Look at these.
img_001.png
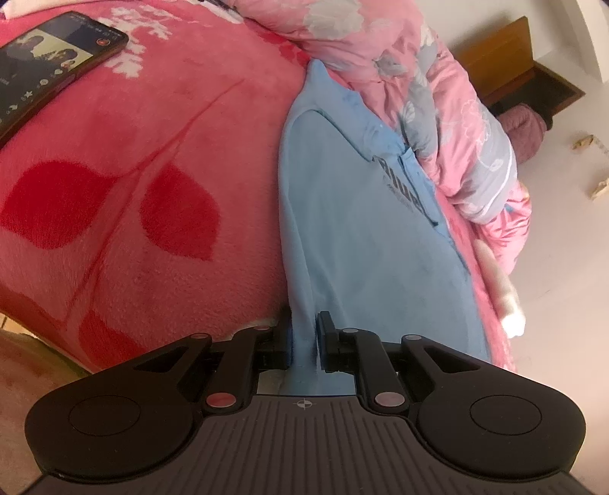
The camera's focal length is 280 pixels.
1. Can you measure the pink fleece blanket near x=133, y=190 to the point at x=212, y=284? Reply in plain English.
Straight line: 5.8 centimetres.
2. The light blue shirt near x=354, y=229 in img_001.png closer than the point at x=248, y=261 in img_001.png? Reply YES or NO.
NO
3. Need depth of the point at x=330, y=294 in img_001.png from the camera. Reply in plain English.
Estimated at 17.0 centimetres.
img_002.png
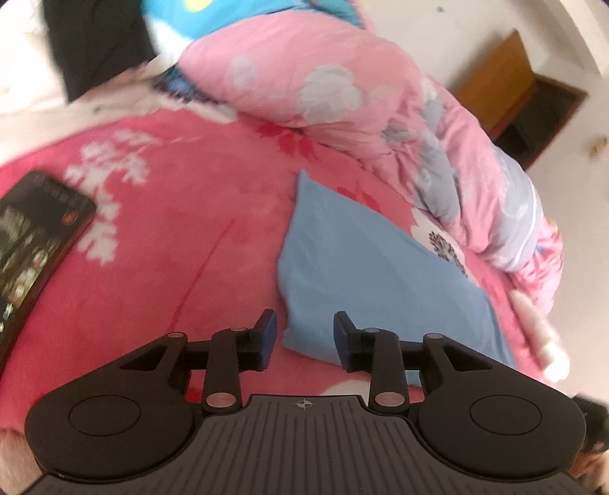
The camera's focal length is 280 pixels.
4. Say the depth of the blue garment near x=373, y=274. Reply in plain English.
I'd estimate 24.1 centimetres.
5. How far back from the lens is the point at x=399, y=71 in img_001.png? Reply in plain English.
It's roughly 49.5 centimetres from the lens.
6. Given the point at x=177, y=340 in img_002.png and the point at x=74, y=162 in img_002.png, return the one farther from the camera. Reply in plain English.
The point at x=74, y=162 in img_002.png is the farther one.
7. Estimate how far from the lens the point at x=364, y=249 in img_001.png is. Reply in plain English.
Its depth is about 23.4 centimetres.
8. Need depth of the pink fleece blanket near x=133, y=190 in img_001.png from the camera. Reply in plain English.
Maybe 11.1 centimetres.
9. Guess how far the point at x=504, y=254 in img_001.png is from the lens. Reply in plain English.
It's roughly 86.3 centimetres from the lens.
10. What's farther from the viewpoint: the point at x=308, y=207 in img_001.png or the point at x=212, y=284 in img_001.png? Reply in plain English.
Probably the point at x=308, y=207 in img_001.png.
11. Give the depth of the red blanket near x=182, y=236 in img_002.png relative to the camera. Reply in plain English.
About 16.3 centimetres from the camera.
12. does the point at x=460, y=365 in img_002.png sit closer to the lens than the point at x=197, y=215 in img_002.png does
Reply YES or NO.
YES
